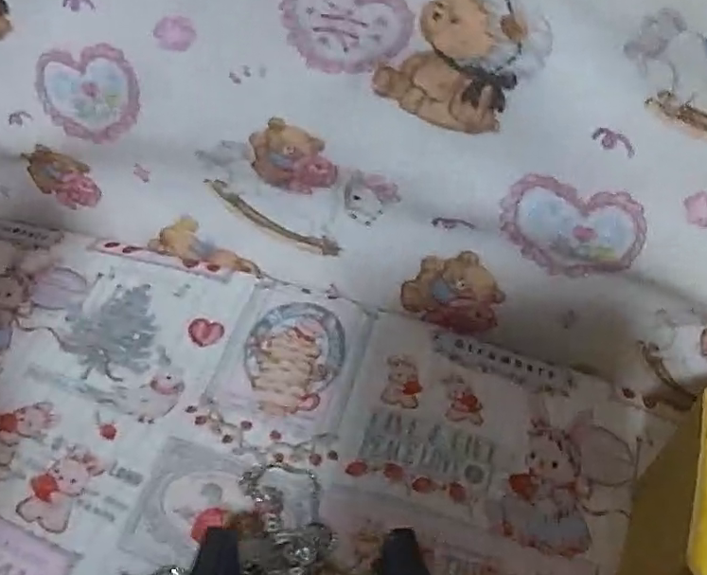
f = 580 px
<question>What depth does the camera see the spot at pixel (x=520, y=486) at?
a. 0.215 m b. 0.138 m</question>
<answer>b</answer>
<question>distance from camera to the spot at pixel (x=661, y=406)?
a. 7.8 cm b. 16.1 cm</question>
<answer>b</answer>
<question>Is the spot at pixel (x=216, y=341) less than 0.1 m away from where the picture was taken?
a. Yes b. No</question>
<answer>b</answer>
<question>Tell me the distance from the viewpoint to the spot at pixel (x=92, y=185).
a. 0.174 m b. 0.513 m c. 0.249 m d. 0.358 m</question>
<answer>a</answer>
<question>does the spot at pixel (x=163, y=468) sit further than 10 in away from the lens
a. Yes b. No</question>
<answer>b</answer>
